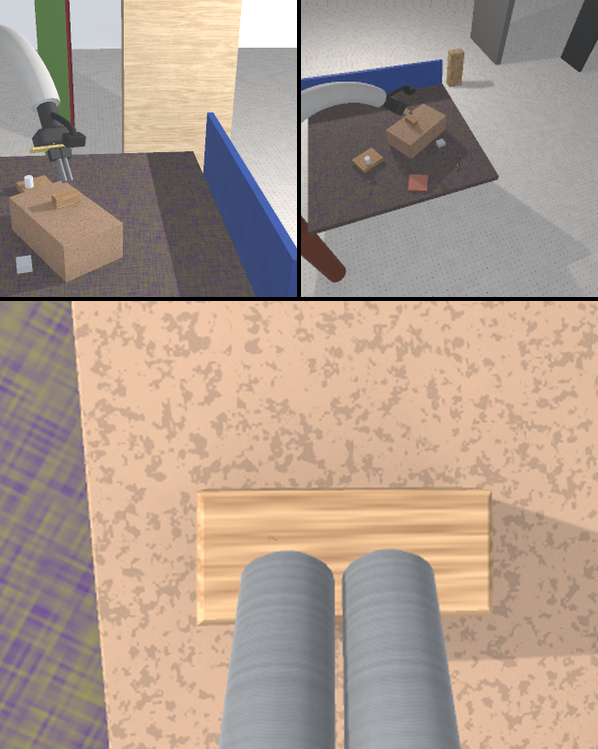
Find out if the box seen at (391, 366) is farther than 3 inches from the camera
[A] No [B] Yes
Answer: B
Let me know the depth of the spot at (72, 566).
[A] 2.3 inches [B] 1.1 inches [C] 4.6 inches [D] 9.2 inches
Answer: D
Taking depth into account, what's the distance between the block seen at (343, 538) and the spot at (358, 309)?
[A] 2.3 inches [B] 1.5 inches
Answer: A
